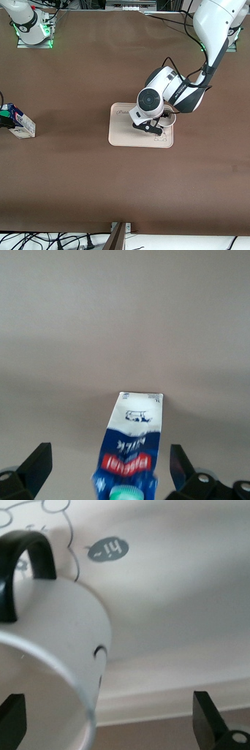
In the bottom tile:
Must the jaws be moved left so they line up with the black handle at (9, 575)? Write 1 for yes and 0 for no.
1
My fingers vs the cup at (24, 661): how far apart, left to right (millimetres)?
left by 70
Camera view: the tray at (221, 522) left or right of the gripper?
right
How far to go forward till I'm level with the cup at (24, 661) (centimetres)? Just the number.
5
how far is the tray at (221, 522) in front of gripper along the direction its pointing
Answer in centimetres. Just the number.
2
